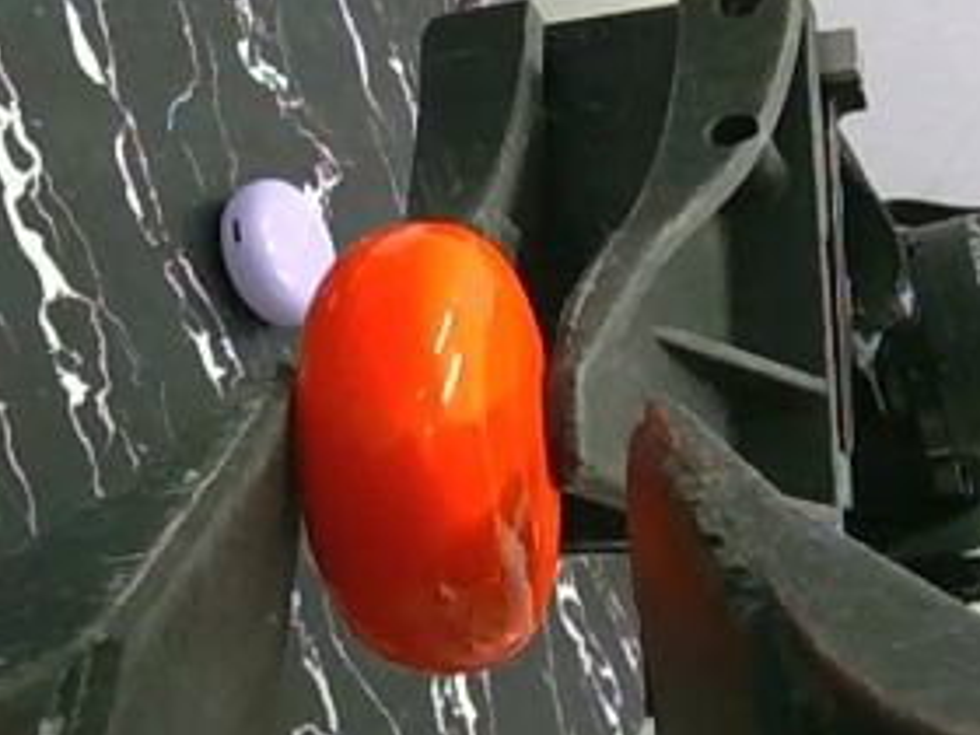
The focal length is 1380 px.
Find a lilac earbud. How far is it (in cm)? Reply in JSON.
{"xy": [278, 250], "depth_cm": 44.2}
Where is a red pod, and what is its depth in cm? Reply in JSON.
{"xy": [435, 505], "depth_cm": 13.7}
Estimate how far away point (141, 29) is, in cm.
44.1
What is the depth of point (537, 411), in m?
0.155
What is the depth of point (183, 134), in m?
0.445
